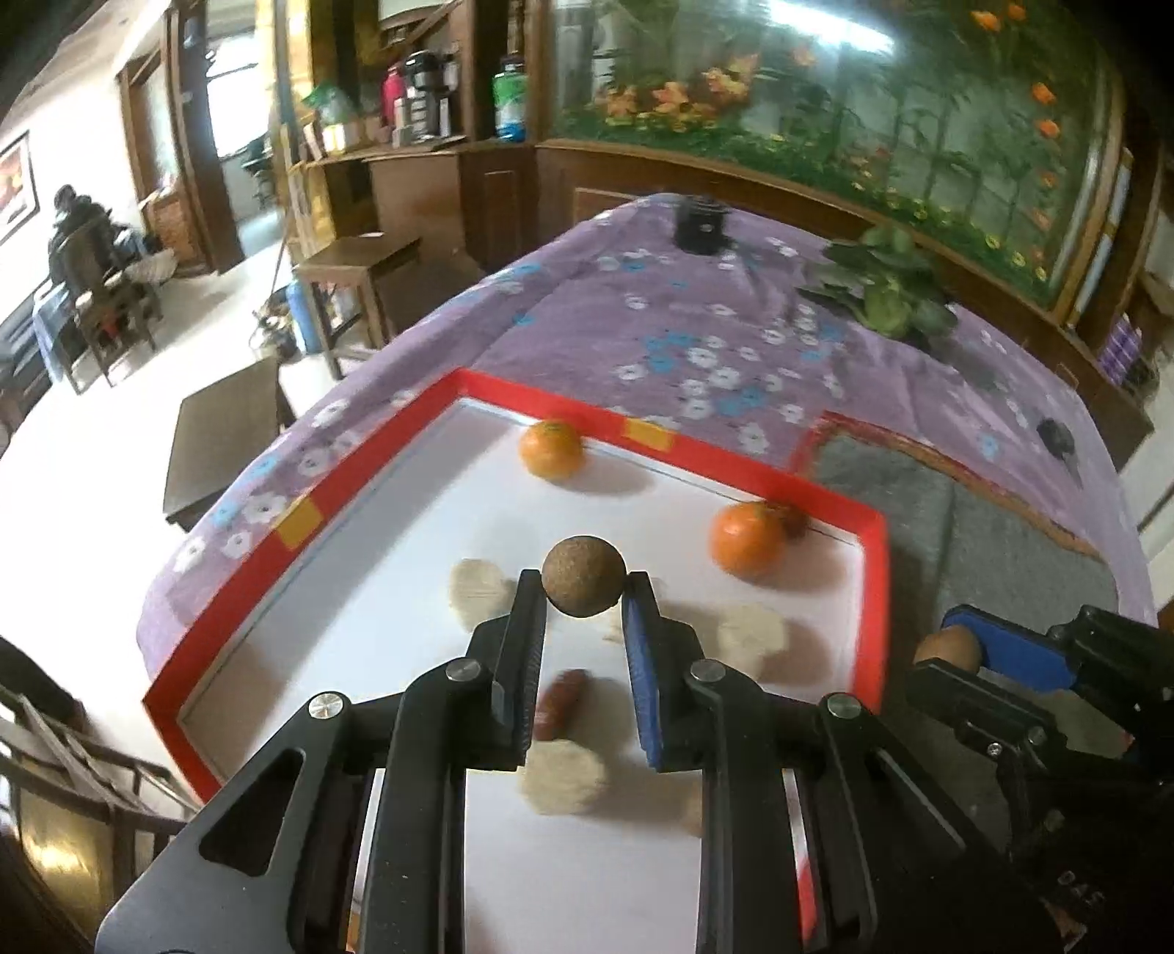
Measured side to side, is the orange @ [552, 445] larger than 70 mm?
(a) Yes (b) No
(b) No
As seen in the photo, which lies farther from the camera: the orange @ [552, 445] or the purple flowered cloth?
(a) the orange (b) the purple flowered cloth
(b) the purple flowered cloth
